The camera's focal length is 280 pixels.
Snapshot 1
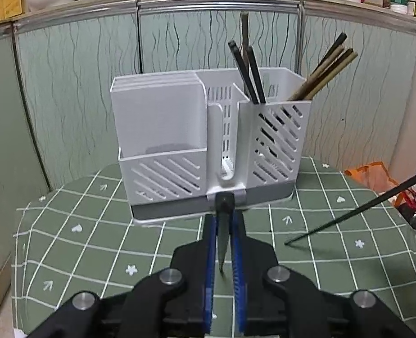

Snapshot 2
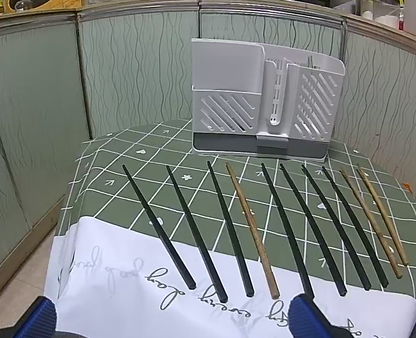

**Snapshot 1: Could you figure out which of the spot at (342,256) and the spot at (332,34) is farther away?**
The spot at (332,34)

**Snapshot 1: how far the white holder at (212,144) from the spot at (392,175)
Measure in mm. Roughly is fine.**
910mm

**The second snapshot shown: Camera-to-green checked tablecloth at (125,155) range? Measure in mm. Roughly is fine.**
448mm

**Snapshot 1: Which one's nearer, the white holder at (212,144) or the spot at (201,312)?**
The spot at (201,312)

